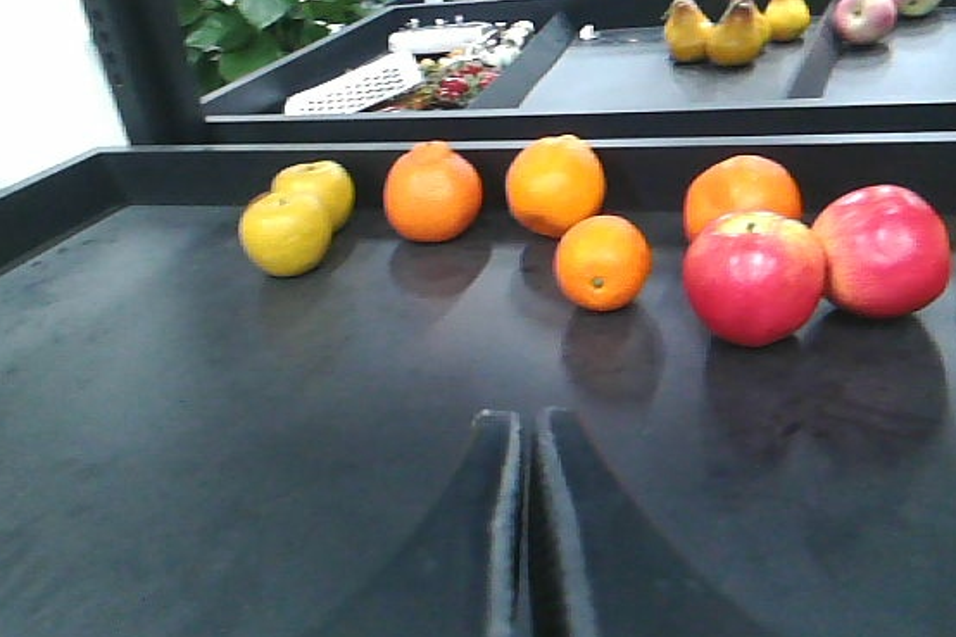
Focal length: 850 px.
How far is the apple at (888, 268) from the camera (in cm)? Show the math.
Real span ~ 9.2 cm
Edges: (869, 187), (899, 315)
Span in the image = sqrt((899 - 869)**2 + (315 - 187)**2) = 131 px
Distance from the camera = focal length * real span / span in the image = 850 * 9.2 / 131 = 59.7 cm
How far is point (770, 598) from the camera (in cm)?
41.9
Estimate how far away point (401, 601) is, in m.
0.07
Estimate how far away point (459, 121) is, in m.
1.00
